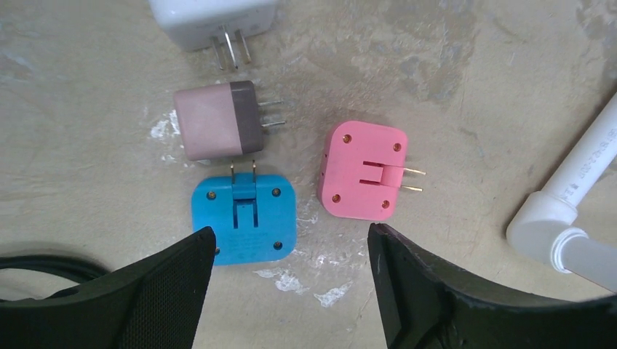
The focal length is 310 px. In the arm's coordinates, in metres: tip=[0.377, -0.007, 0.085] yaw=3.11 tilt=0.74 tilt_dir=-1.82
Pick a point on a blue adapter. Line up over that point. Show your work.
Blue adapter: at (243, 203)
Where the gripper would land: (284, 205)
Error right in the image ≈ -0.026 m
Error up in the image ≈ 0.001 m
Image right, in the arm's axes = (cos(yaw), sin(yaw)) = (cos(3.11), sin(3.11)) = (-1.000, 0.032)
Image up, in the arm's axes = (-sin(yaw), cos(yaw)) = (-0.032, -1.000)
Move = error right × image right + error up × image up = -0.026 × (-1.000, 0.032) + 0.001 × (-0.032, -1.000) = (0.026, -0.002) m
Goal = tip + move = (0.377, -0.007) + (0.026, -0.002) = (0.403, -0.009) m
Length of the move = √(0.026² + (-0.002)²) = 0.026 m
Lined up before moving (within 0.02 m)? 0.026 ≥ 0.02, so no
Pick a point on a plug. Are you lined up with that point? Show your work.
Plug: at (217, 108)
Where the gripper would land: (284, 205)
Error right in the image ≈ -0.039 m
Error up in the image ≈ 0.059 m
Image right, in the arm's axes = (cos(yaw), sin(yaw)) = (cos(3.11), sin(3.11)) = (-1.000, 0.032)
Image up, in the arm's axes = (-sin(yaw), cos(yaw)) = (-0.032, -1.000)
Move = error right × image right + error up × image up = -0.039 × (-1.000, 0.032) + 0.059 × (-0.032, -1.000) = (0.037, -0.060) m
Goal = tip + move = (0.377, -0.007) + (0.037, -0.060) = (0.414, -0.067) m
Length of the move = √(0.037² + (-0.060)²) = 0.070 m
Lined up (within 0.02 m)? 0.070 ≥ 0.02, so no
